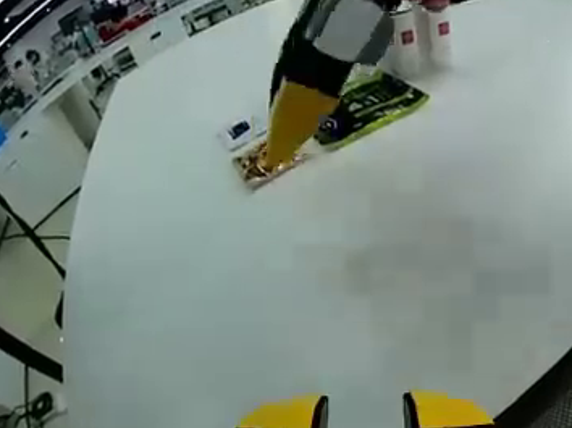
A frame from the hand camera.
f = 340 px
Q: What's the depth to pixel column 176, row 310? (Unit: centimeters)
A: Around 21.5 centimeters
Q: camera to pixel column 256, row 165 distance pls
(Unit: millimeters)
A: Around 295 millimeters
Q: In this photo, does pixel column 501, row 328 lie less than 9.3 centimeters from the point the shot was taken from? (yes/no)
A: No
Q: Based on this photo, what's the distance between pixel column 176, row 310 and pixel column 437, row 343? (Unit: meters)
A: Around 0.163 meters
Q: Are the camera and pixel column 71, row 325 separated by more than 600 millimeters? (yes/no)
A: No
